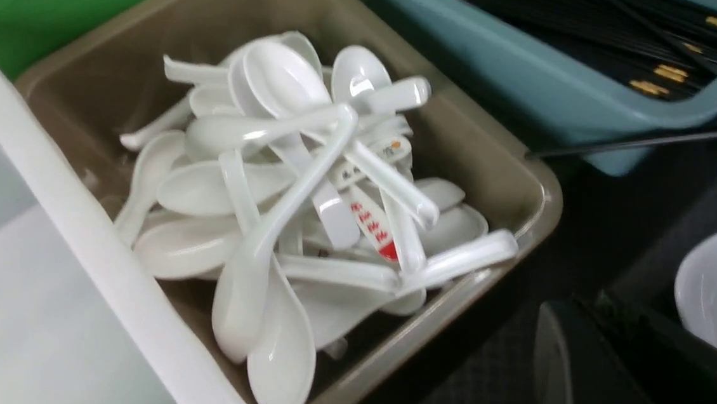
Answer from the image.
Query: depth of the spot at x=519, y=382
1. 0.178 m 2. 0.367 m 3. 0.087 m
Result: 2.
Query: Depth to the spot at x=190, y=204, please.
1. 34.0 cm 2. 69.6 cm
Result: 1.
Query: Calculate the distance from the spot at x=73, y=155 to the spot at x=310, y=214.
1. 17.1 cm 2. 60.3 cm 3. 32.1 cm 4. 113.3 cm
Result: 1.
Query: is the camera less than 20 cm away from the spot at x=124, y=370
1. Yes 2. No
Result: 2.
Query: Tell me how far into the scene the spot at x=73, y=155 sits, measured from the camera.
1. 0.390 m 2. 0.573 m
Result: 1.
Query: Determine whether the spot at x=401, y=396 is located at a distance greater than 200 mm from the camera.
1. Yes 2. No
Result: 1.
